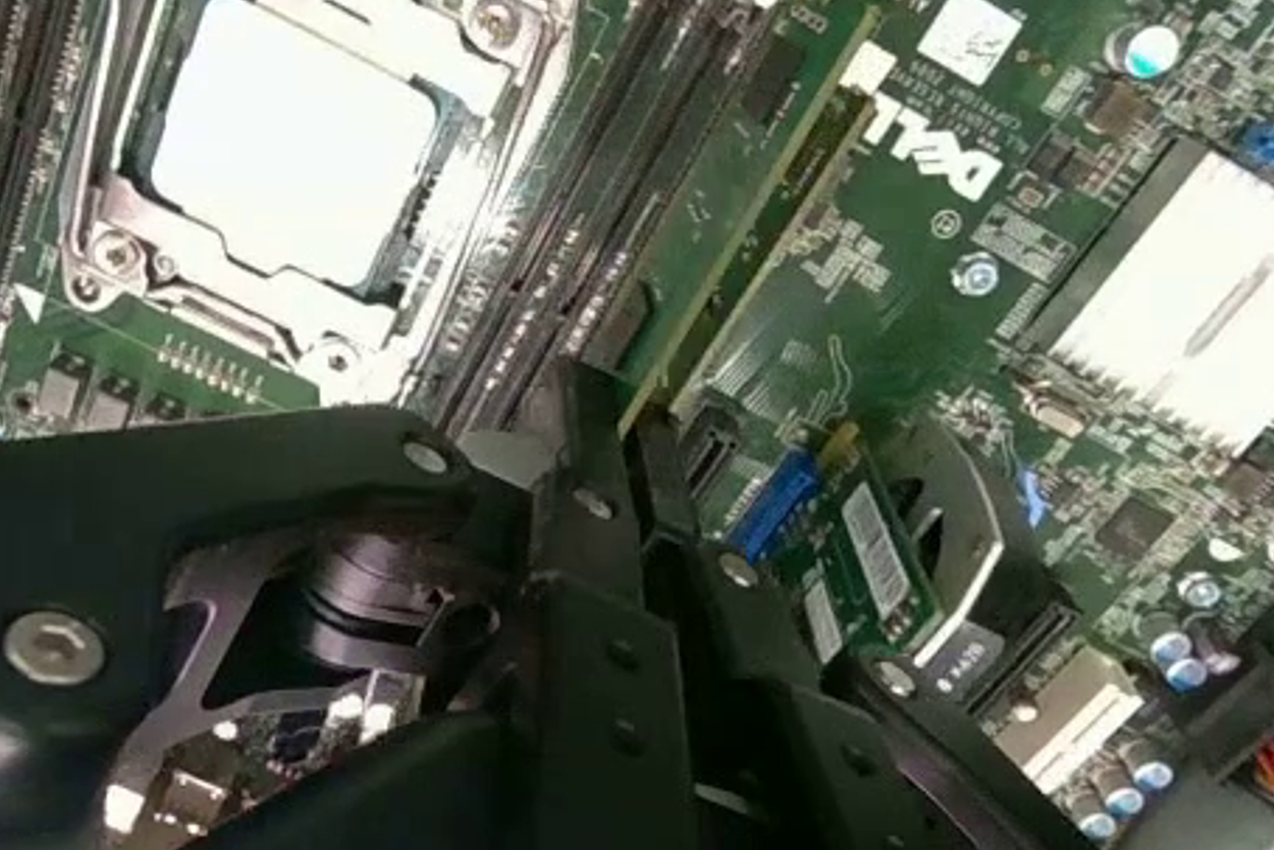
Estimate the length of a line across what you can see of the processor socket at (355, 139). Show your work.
Actual size: about 7.5 cm
Edges: (95, 61), (506, 185)
Size in pixels = sqrt((506 - 95)^2 + (185 - 61)^2) = 429 px
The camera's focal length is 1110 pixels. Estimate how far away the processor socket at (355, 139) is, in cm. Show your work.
Distance from the camera = focal length * actual size / size in pixels = 1110 * 7.5 / 429 = 19.4 cm
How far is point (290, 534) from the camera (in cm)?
9.8
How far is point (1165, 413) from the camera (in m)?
0.202
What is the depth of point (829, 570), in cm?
19.4
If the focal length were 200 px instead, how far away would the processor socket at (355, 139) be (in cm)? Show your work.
Distance from the camera = focal length * actual size / size in pixels = 200 * 7.5 / 429 = 3.5 cm
